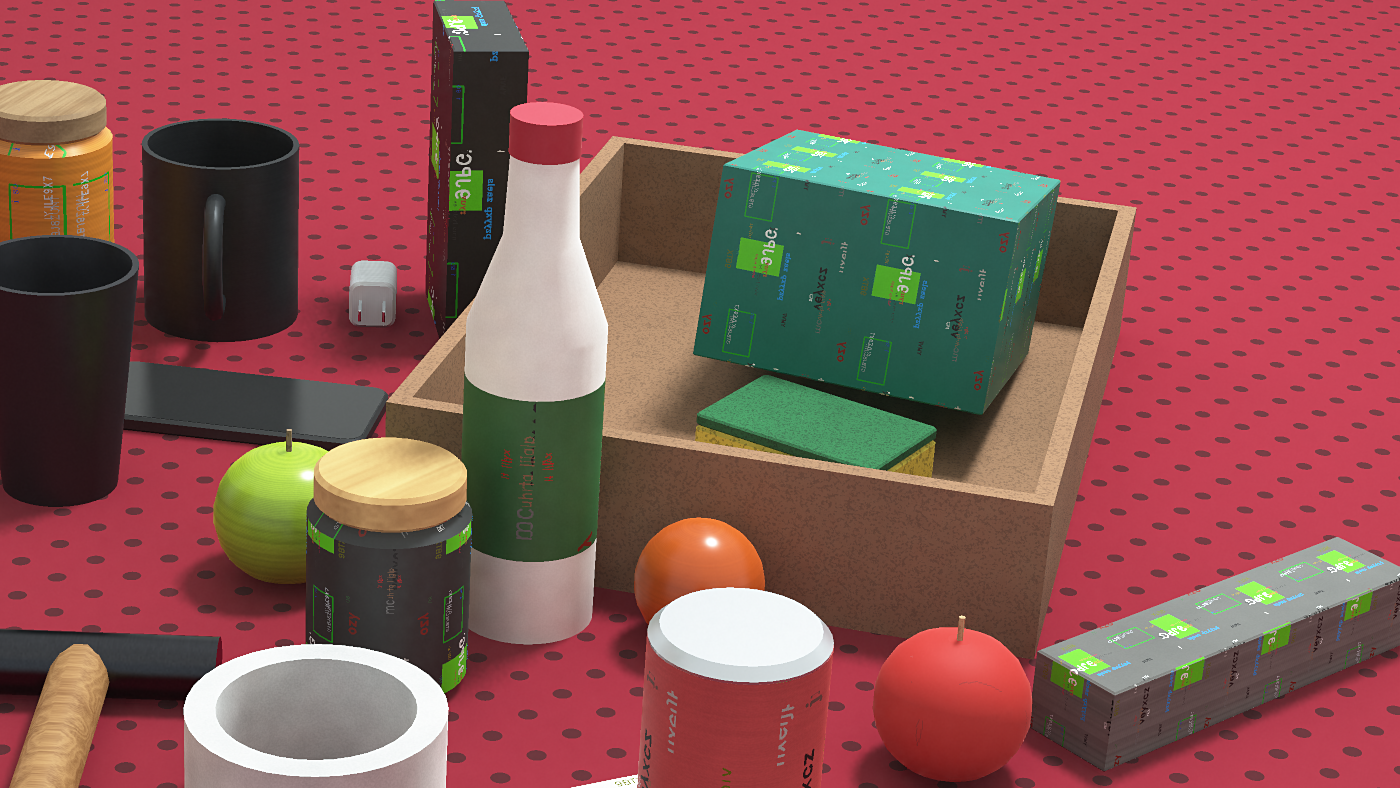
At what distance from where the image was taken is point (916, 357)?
1.408 meters

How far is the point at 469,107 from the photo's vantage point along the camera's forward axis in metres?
1.468

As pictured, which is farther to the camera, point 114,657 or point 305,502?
point 305,502

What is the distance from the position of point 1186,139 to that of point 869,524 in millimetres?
776

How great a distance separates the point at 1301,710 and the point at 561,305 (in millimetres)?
362

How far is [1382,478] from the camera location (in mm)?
1456

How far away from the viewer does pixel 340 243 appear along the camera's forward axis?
166.4 cm

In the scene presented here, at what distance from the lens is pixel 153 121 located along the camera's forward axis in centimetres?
184.2

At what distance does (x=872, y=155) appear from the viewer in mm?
1523

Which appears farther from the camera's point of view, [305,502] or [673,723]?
[305,502]

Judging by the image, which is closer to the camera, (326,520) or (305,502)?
(326,520)

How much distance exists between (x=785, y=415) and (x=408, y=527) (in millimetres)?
292

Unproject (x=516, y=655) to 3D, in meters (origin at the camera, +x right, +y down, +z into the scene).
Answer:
(-0.079, 0.112, 1.230)

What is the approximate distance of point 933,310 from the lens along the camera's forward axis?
140.1 cm

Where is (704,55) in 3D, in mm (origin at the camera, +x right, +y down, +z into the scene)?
(3, -242, 2051)

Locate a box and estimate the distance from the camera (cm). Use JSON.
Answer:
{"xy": [1215, 652], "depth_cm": 119.5}

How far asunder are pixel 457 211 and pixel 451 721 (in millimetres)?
390

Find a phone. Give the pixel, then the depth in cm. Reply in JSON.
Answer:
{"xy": [248, 406], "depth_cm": 142.8}

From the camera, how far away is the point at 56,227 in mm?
1424
